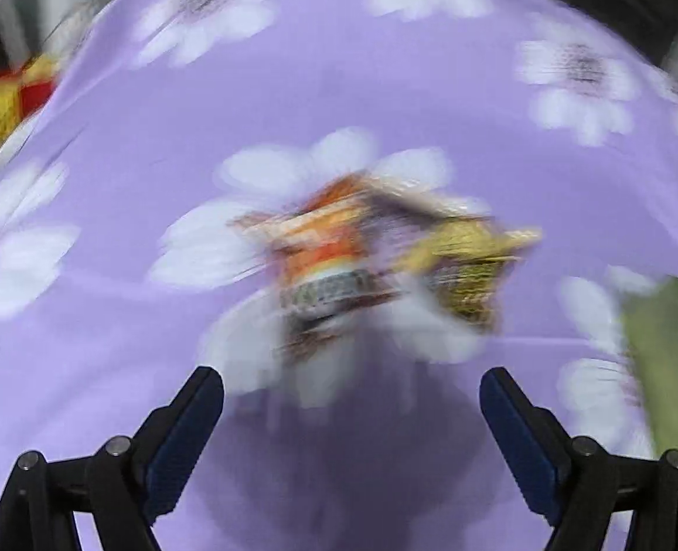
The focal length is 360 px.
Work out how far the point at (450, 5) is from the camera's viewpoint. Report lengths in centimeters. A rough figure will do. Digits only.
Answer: 38
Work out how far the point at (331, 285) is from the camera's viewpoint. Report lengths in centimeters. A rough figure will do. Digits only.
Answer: 18
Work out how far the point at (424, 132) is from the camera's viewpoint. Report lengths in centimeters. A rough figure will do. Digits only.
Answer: 36
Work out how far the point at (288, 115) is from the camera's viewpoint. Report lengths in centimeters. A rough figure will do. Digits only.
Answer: 33
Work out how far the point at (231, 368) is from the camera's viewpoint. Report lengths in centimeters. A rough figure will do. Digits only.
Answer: 18
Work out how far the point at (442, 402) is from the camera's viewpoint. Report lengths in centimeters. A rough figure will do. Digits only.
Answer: 19
